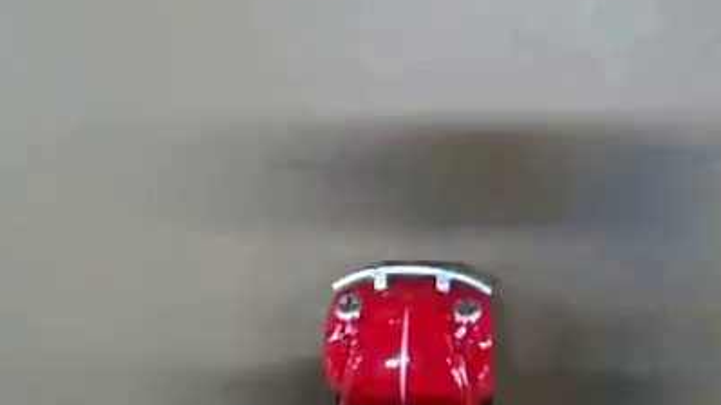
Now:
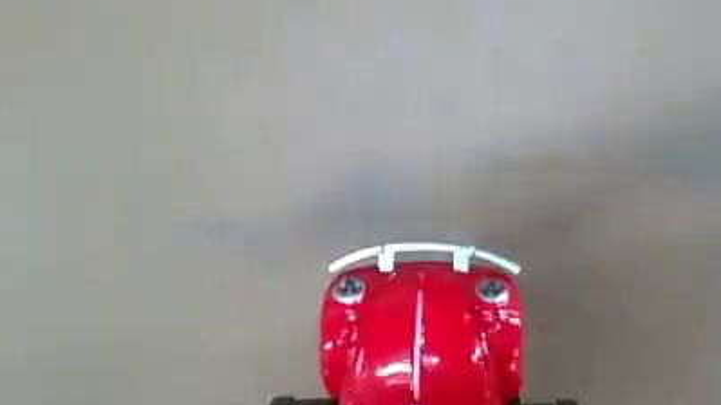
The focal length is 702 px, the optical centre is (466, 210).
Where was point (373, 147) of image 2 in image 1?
out of view
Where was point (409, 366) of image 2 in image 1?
moved
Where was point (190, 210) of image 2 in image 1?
[354, 140]
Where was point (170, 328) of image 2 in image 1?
[251, 335]
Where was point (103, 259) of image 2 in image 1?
[167, 180]
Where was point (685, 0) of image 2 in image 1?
out of view
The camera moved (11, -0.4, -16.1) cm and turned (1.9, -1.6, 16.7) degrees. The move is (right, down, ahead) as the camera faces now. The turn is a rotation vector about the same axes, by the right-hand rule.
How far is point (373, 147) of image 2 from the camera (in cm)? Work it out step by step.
Match in image 1: out of view, so can't triangulate
Estimated depth ≈ 33.9 cm
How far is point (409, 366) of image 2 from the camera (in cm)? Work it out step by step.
Match in image 1: it moved, so can't triangulate
Estimated depth ≈ 12.5 cm
